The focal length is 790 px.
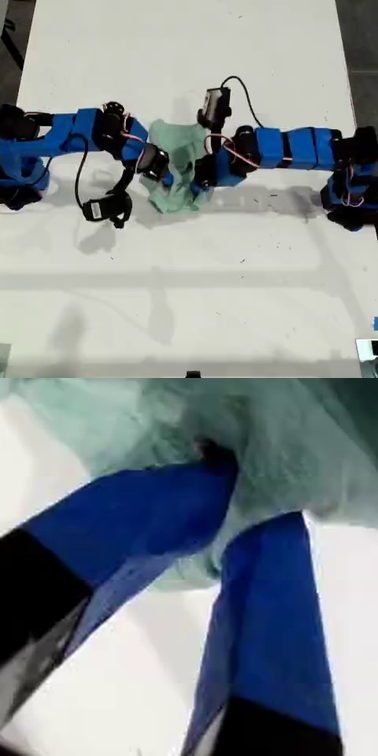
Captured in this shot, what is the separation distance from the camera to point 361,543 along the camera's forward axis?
247mm

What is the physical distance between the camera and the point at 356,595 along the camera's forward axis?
257mm

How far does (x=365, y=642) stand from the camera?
261 mm

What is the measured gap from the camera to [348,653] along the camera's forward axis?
26.9 centimetres
